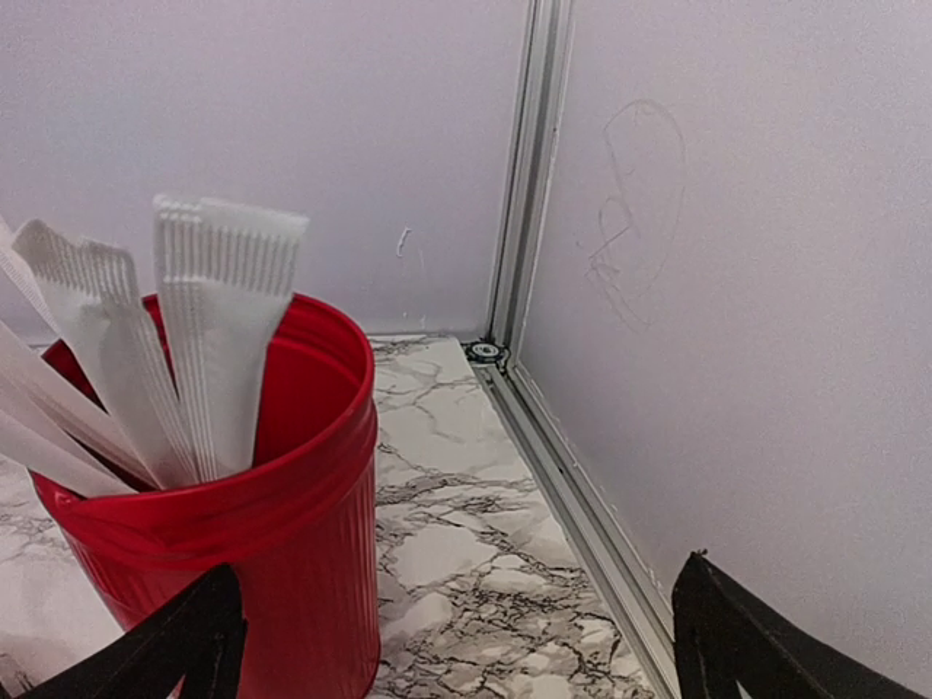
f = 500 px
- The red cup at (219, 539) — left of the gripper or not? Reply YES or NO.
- YES
